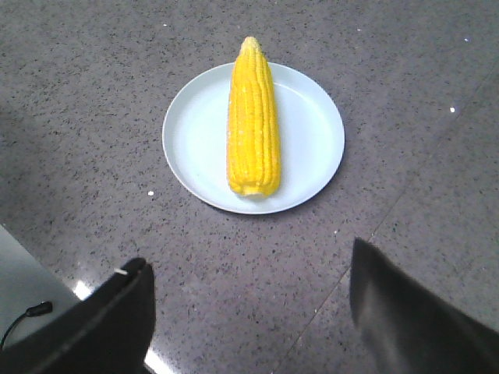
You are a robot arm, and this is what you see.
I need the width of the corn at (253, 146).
1.8 in
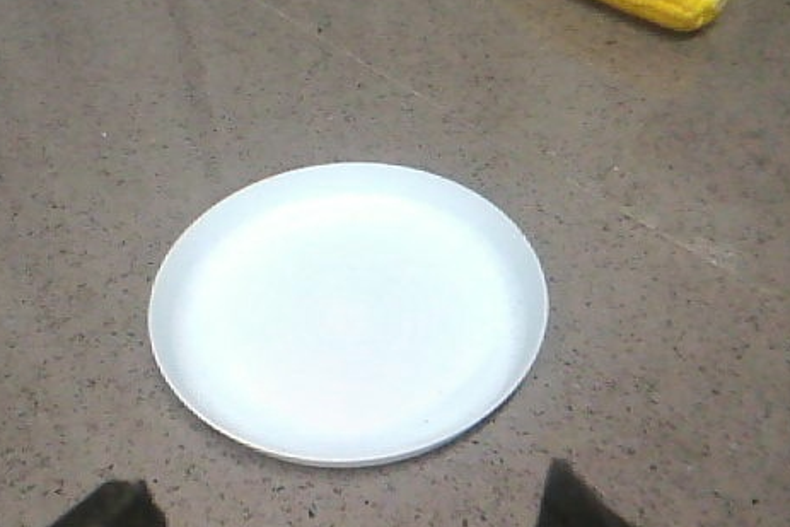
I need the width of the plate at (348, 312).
7.1 in
